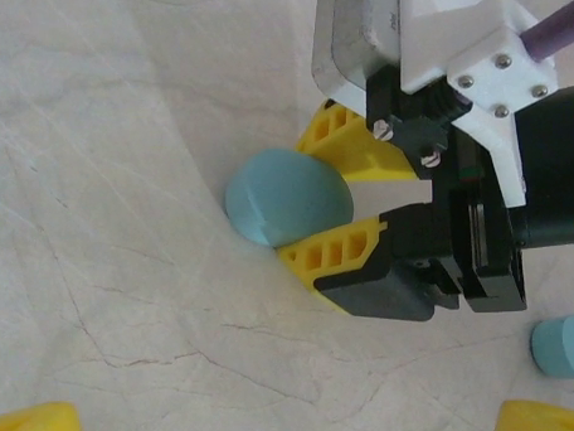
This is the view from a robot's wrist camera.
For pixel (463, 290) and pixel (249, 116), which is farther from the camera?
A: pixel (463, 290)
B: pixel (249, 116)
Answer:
B
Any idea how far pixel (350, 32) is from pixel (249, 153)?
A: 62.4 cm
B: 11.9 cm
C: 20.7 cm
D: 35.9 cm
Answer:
B
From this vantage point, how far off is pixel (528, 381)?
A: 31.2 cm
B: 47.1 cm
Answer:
A
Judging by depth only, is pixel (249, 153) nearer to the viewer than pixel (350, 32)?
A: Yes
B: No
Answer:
B
